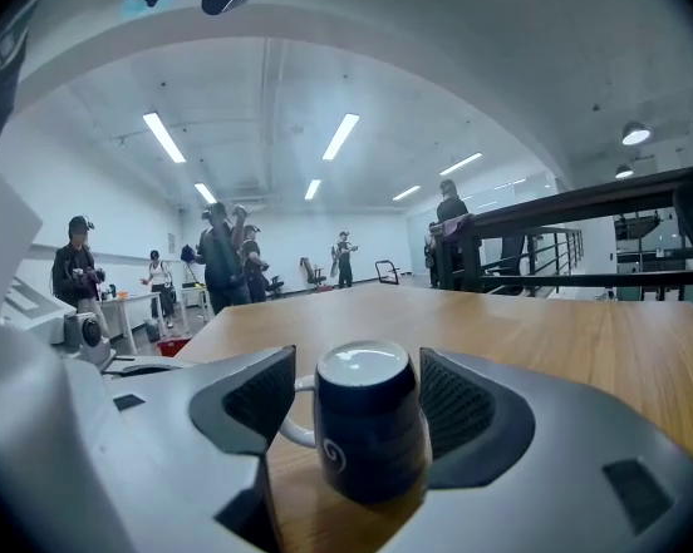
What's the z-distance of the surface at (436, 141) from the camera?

344 centimeters

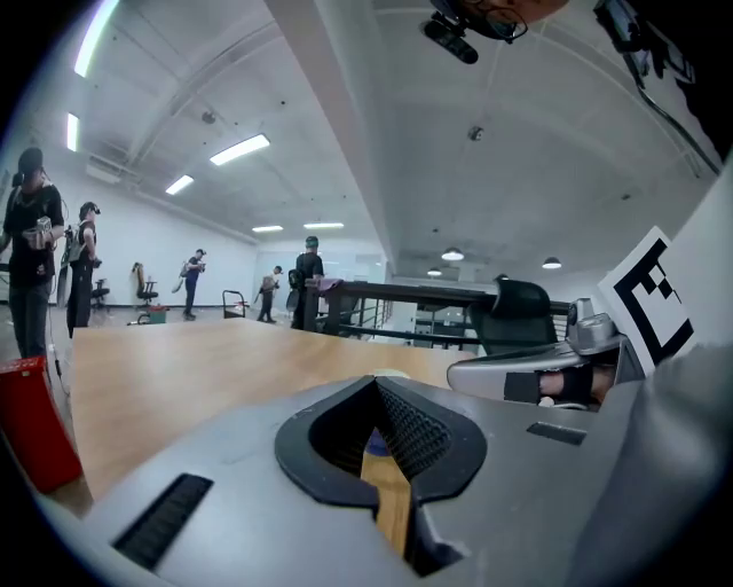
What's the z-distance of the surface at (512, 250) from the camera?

443 centimeters

